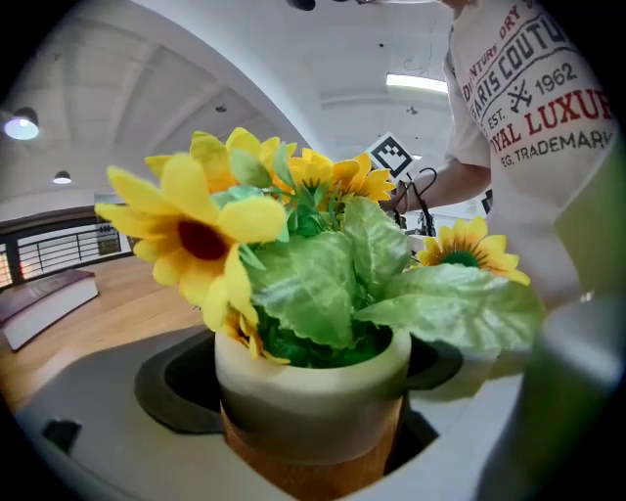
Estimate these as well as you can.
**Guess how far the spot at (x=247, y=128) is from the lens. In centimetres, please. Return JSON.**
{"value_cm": 280.8}

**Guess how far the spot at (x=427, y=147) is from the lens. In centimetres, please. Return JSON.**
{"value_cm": 268.8}

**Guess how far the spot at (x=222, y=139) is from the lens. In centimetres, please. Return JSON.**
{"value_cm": 309.4}

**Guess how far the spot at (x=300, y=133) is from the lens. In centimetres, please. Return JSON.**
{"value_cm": 168.3}

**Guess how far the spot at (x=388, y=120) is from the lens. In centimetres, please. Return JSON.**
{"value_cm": 239.1}

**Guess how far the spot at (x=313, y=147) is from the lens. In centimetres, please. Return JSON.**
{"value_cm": 215.9}

